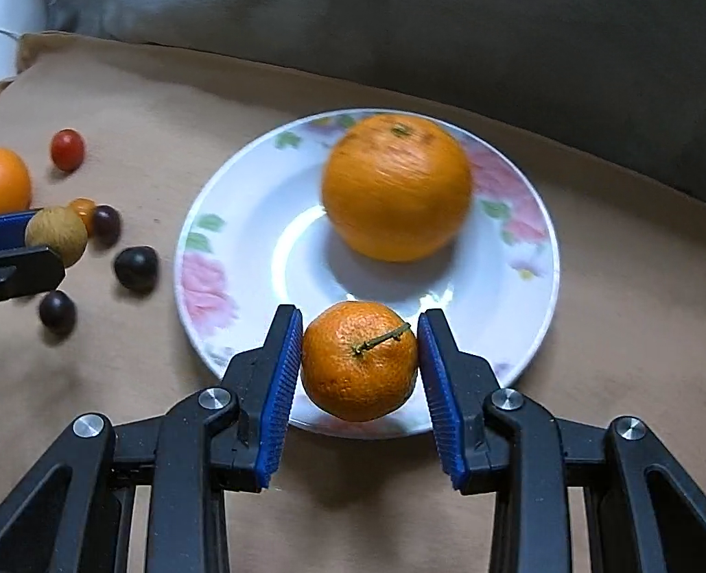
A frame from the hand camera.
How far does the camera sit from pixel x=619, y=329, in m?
Depth: 0.18 meters.
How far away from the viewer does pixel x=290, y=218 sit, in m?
Roughly 0.22 meters.
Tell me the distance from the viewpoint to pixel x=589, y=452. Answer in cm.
It's roughly 7 centimeters from the lens.
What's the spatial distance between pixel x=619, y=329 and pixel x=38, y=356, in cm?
Straight line: 32 centimeters.
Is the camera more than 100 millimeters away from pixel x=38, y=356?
Yes.
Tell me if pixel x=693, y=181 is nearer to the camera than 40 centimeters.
Yes.
